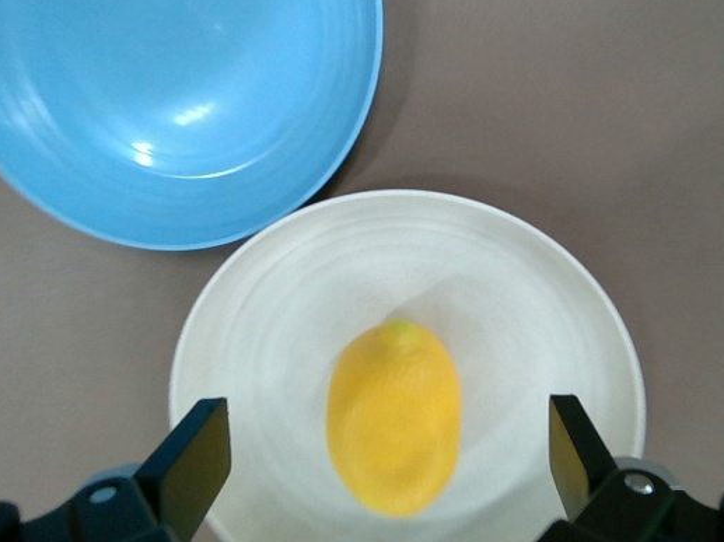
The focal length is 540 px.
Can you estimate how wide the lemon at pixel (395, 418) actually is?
Approximately 5.7 centimetres
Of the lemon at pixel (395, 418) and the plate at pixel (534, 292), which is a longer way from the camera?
The plate
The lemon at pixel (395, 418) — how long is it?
Approximately 8.2 centimetres
